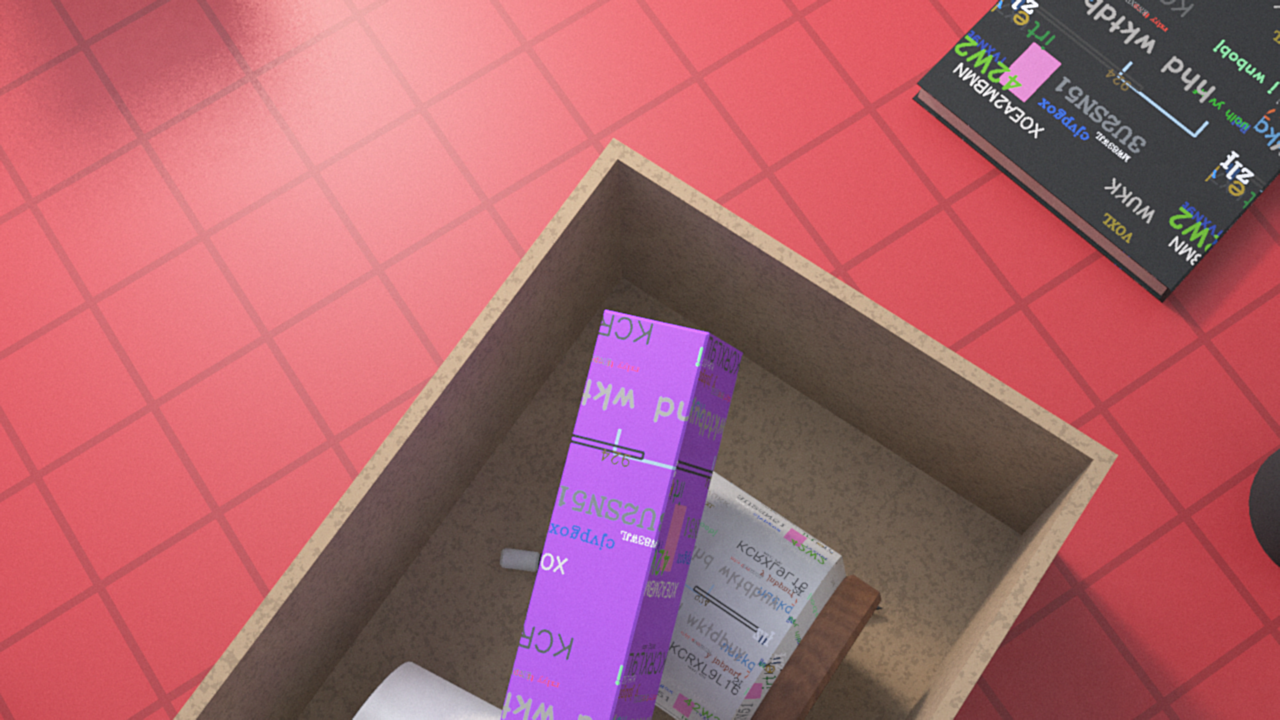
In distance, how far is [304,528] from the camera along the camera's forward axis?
69.3 cm

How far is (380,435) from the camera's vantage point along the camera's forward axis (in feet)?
2.312

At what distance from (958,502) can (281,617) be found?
27.0cm

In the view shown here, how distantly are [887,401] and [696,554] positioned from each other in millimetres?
103

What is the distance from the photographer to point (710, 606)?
593 millimetres

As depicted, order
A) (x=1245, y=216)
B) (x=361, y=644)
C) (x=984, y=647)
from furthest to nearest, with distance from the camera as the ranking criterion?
1. (x=1245, y=216)
2. (x=361, y=644)
3. (x=984, y=647)

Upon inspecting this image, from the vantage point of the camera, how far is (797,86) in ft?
2.462

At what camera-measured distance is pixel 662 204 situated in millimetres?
621

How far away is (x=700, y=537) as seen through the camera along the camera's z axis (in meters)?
0.601

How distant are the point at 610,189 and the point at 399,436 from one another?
11.8 centimetres

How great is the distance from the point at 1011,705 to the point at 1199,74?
27.3cm

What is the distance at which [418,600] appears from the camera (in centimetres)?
68.1

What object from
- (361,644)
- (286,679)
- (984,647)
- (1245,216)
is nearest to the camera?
(984,647)

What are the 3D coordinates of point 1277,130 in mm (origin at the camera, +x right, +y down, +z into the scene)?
(261, -94, 727)

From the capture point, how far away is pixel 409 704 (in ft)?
1.993

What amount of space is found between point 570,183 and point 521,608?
0.587 ft

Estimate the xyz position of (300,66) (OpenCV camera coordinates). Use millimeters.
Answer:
(-144, -125, 754)

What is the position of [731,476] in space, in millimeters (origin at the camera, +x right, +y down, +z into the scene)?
(36, 46, 696)

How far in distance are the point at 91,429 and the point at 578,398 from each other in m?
0.194

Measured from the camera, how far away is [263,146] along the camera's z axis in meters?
0.743

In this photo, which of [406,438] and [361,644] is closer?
[406,438]

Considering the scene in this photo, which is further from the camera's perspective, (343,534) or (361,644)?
(361,644)
